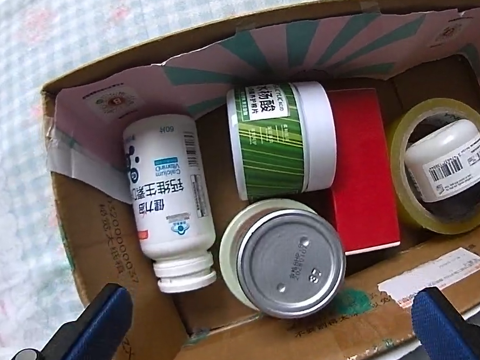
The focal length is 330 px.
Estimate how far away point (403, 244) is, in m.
0.229
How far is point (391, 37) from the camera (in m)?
0.178
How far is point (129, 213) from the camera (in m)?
0.195
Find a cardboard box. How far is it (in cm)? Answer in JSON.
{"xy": [238, 352], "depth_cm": 17.0}
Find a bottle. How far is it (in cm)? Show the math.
Location: (160, 146)
Endpoints: (133, 210), (208, 197)
Size in pixels = sqrt((208 - 133)^2 + (210 - 197)^2) = 76 px
Real size: about 4.6 cm
Distance = focal length * real size / size in pixels = 330 * 4.6 / 76 = 20.0 cm
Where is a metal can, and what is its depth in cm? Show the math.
Location: (283, 256)
Endpoints: (247, 304), (317, 214)
Size in pixels = sqrt((317 - 247)^2 + (304 - 214)^2) = 114 px
Real size: about 5.4 cm
Distance = focal length * real size / size in pixels = 330 * 5.4 / 114 = 15.6 cm
